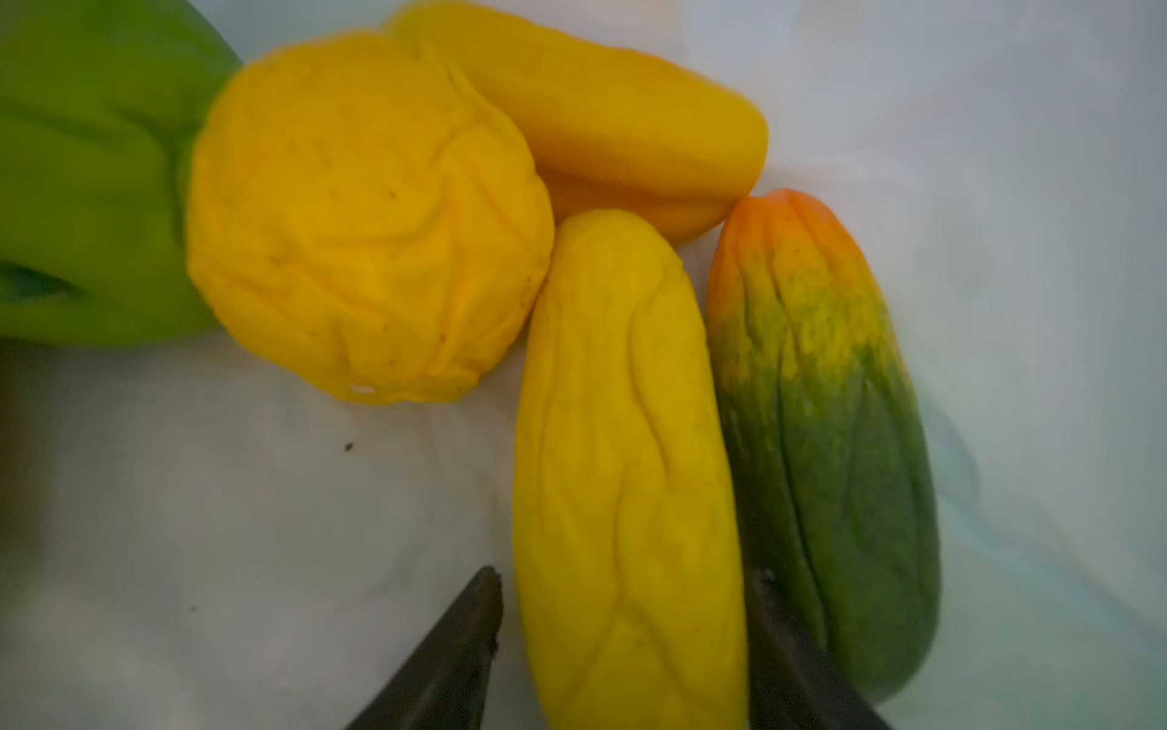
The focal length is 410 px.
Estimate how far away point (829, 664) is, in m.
0.066
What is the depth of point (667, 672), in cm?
6.8
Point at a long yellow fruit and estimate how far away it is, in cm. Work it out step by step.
Location: (625, 443)
Edge pixels: (514, 479), (728, 466)
Size in the image = sqrt((728 - 514)^2 + (479 - 466)^2) = 214 px
True size ≈ 4.1 cm
Distance = focal length * true size / size in the image = 410 * 4.1 / 214 = 7.9 cm
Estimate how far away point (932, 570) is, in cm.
8.6
